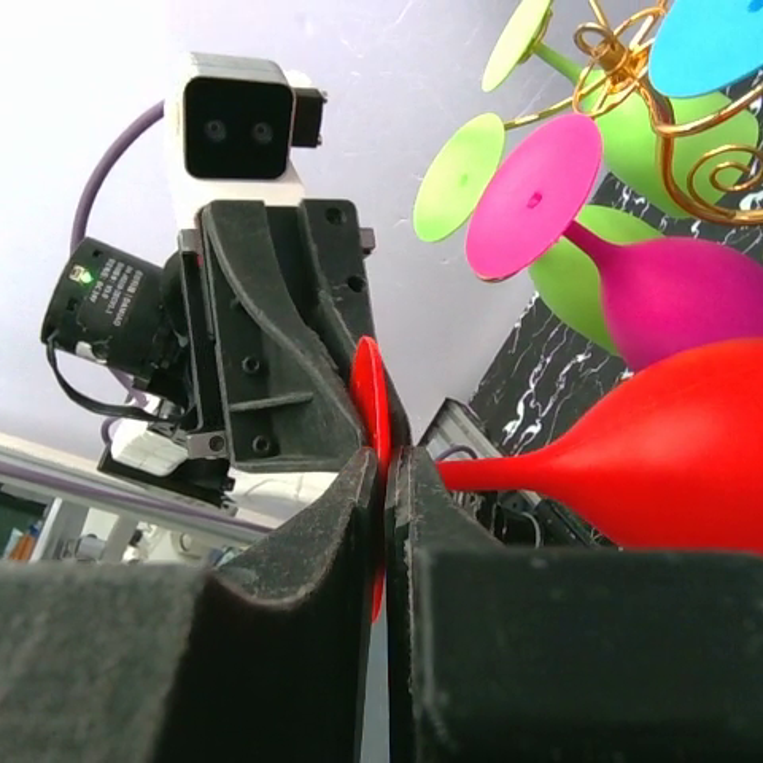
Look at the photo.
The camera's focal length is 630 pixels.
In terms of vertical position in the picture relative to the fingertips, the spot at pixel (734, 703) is further down.
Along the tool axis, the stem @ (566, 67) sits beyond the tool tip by 12.6 inches.
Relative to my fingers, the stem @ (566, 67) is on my right.
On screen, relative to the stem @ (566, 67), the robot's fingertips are lower.
